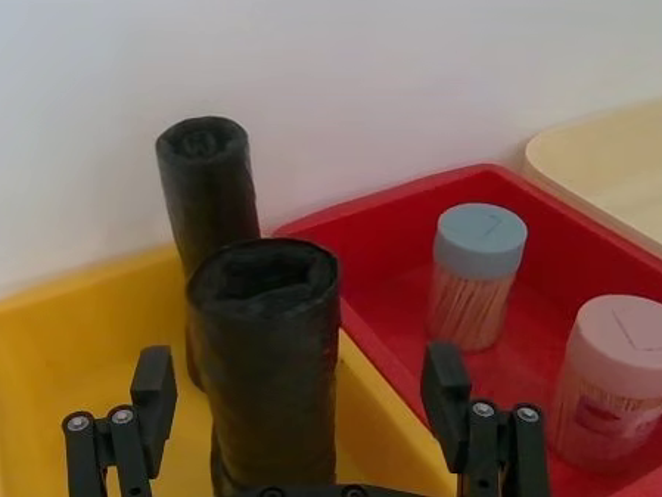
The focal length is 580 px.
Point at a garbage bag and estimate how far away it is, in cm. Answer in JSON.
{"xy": [264, 353], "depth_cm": 17.3}
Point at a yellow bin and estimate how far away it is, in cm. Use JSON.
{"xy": [31, 456], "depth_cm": 31.8}
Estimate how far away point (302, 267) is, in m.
0.19
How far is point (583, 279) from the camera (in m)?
0.37
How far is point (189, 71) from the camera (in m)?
0.32
